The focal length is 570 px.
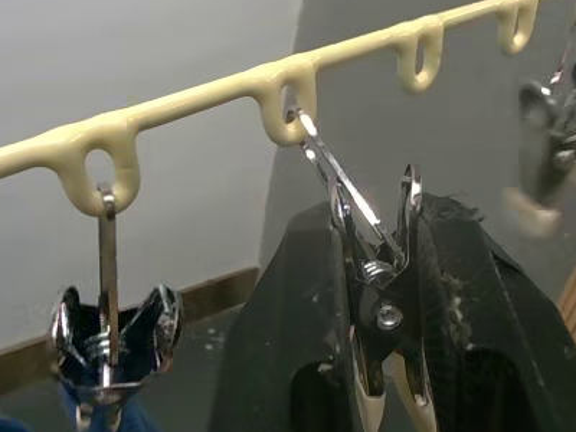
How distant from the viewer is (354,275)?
90 millimetres

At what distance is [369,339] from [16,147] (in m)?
0.06

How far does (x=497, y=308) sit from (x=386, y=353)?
0.080 feet

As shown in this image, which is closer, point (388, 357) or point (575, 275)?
point (388, 357)

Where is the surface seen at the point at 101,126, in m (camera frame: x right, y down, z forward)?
(-0.030, -0.015, 0.094)

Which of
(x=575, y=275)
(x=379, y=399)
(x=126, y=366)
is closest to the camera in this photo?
(x=379, y=399)

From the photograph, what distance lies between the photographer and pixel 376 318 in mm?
90

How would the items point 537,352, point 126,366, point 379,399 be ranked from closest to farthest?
point 537,352 → point 379,399 → point 126,366

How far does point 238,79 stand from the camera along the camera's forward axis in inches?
4.48

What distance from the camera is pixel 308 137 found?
4.48 inches

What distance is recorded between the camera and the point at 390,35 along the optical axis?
132mm

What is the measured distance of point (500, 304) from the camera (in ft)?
0.23

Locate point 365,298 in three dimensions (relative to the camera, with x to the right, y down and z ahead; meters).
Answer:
(0.012, 0.013, 0.090)

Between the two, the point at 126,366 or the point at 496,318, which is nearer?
the point at 496,318

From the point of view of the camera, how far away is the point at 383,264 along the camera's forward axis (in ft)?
0.29

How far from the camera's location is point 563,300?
0.48 meters

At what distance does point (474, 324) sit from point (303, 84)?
70mm

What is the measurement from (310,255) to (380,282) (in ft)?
0.05

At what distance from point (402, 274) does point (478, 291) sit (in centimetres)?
1.9

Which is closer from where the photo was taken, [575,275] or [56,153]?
[56,153]

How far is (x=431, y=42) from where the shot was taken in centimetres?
14.4

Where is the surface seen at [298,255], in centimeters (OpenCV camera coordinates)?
(0.2, 0.6, 8.3)
